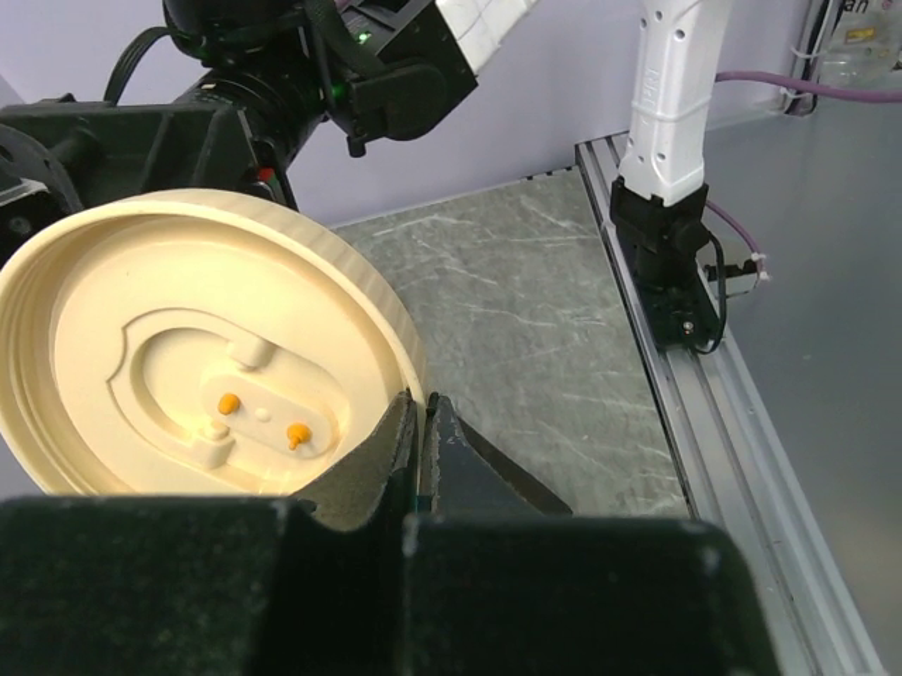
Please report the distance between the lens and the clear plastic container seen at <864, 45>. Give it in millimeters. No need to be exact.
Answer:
714 mm.
